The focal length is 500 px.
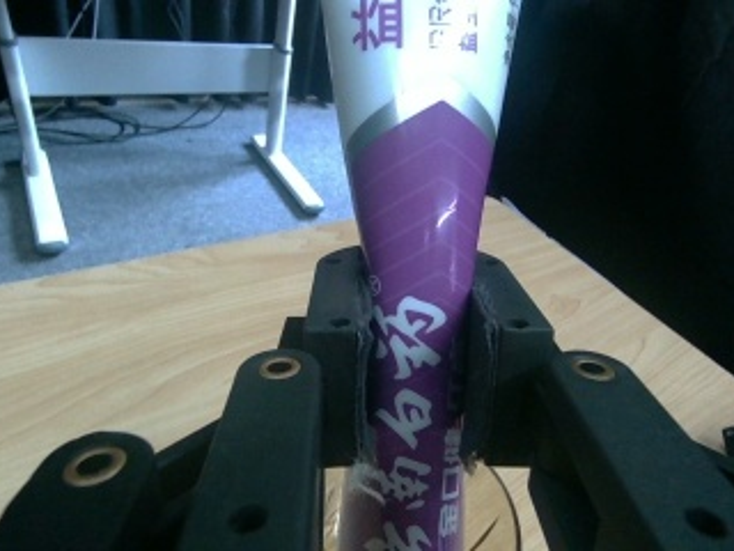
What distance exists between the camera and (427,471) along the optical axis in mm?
84

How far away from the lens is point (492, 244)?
1.754 ft

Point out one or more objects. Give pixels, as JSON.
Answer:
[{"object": "tube", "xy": [420, 207]}]

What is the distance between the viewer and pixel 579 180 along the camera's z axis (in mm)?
1422

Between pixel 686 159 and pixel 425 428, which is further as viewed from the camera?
pixel 686 159

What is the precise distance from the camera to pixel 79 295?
358mm

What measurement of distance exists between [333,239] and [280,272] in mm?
73

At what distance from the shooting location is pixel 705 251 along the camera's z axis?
1152 millimetres

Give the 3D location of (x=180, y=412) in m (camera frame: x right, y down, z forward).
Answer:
(-0.114, 0.084, 0.302)

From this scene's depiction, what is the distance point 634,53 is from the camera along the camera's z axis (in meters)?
1.22

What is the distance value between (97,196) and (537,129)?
1.34m

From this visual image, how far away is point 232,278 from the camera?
0.41 meters

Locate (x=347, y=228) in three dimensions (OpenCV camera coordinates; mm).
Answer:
(-20, -47, 499)

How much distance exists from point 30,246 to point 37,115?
70.2cm

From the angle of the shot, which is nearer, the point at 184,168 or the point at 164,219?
the point at 164,219

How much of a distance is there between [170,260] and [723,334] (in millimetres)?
1234

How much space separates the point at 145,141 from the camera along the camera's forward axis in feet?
5.87
